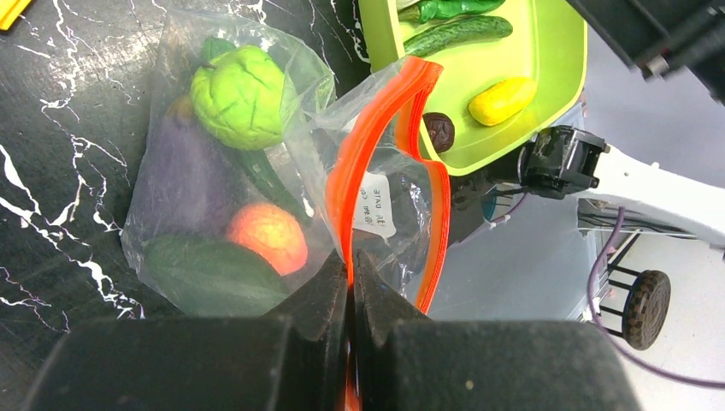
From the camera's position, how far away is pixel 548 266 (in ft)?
2.434

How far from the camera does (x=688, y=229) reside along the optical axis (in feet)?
1.427

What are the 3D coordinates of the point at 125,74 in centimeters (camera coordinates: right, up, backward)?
(-18.4, 10.7, -29.1)

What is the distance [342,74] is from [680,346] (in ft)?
8.781

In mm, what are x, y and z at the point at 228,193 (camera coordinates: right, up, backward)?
(-103, 12, -298)

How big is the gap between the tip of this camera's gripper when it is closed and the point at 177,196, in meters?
0.218

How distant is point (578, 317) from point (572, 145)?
60.2cm

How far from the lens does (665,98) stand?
0.607m

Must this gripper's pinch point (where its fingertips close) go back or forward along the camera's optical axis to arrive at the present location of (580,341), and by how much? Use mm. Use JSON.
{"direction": "back", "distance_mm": 117}

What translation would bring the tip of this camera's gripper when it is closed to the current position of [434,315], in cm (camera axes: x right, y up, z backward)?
(12.2, -14.3, -40.9)

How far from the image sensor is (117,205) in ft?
0.991

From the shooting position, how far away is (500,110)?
19.48 inches

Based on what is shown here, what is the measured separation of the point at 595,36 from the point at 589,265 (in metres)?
0.499

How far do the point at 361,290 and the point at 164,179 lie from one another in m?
0.272

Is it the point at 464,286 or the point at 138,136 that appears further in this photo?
the point at 464,286

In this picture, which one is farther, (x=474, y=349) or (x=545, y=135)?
(x=545, y=135)

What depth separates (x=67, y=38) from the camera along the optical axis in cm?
26.8

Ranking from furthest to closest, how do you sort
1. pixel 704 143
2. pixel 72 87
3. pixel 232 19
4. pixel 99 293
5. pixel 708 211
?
pixel 704 143 > pixel 708 211 > pixel 232 19 > pixel 99 293 > pixel 72 87

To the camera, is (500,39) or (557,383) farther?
(500,39)

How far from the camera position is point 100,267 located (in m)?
0.302

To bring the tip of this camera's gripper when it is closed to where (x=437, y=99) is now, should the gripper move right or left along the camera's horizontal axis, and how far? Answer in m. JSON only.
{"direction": "right", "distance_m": 0.110}

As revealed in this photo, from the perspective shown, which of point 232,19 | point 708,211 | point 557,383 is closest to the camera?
point 557,383

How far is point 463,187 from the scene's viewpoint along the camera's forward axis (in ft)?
1.731

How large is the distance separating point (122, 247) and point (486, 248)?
50.7 centimetres

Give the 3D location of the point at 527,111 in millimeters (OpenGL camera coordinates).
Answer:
(247, 140, -530)

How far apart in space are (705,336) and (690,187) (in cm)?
241.4

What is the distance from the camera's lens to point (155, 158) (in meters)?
0.308
